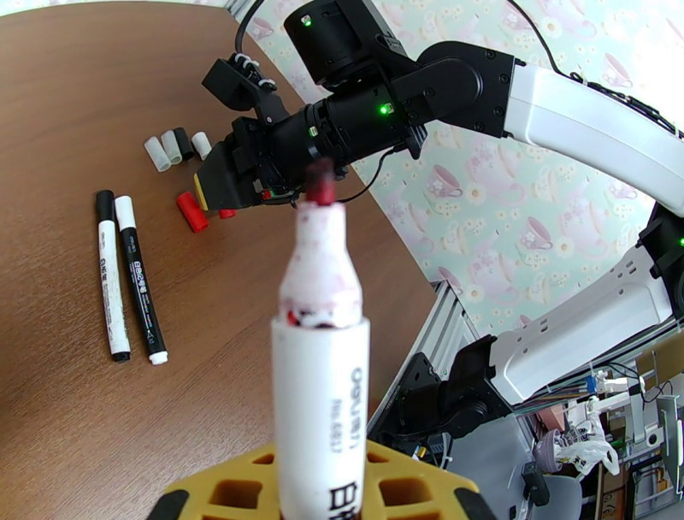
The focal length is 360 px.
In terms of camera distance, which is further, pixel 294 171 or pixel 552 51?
pixel 552 51

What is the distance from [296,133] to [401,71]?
0.299 ft

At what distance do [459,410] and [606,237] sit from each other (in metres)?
0.432

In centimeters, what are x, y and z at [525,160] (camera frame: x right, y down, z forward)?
(33.1, -18.4, 50.3)

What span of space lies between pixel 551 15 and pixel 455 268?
51.3 centimetres

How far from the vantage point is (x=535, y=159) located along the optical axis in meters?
0.493

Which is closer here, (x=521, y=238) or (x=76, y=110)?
(x=76, y=110)

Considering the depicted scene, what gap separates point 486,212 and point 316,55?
1.507 ft

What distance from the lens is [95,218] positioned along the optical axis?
0.255 m

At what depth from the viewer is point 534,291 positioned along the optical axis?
22.77 inches

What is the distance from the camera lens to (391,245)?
0.562m

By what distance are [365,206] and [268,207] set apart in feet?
0.656

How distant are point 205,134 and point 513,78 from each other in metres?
0.335

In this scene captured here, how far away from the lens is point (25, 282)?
0.193m

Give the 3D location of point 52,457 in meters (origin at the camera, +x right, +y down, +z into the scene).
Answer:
(-0.184, 0.125, 0.159)

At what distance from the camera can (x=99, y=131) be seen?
0.932 feet

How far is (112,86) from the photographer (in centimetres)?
31.0

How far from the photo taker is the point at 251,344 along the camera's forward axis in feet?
1.045

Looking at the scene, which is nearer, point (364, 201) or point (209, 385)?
point (209, 385)

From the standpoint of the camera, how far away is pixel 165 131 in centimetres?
34.4

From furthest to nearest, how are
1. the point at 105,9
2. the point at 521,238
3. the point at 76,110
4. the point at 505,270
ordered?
1. the point at 505,270
2. the point at 521,238
3. the point at 105,9
4. the point at 76,110

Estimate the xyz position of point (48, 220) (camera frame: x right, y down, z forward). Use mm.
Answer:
(-225, -42, 222)

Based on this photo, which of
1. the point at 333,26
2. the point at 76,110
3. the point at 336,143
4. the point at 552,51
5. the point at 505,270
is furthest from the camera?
the point at 505,270
